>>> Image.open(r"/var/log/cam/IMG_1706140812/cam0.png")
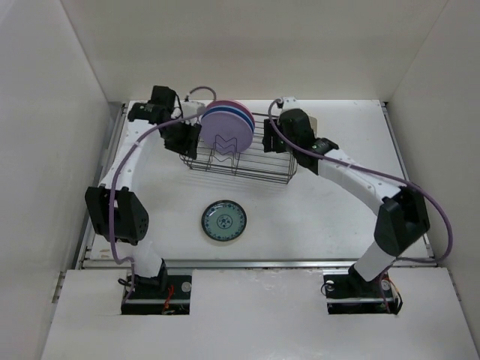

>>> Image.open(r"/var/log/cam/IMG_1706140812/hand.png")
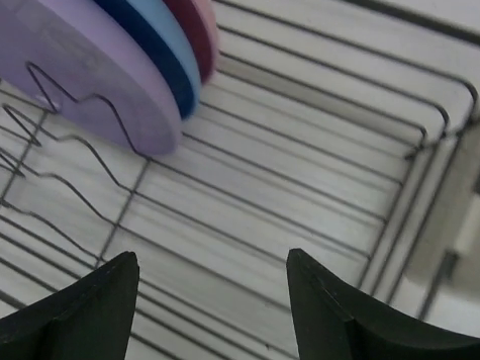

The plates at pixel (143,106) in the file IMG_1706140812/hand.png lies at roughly 24 centimeters from the camera.
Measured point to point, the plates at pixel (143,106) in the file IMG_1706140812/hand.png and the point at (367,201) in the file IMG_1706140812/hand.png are 19 centimeters apart.
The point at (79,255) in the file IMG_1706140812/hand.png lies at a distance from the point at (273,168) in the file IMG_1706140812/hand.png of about 18 centimeters.
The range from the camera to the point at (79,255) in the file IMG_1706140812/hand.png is 34 centimeters.
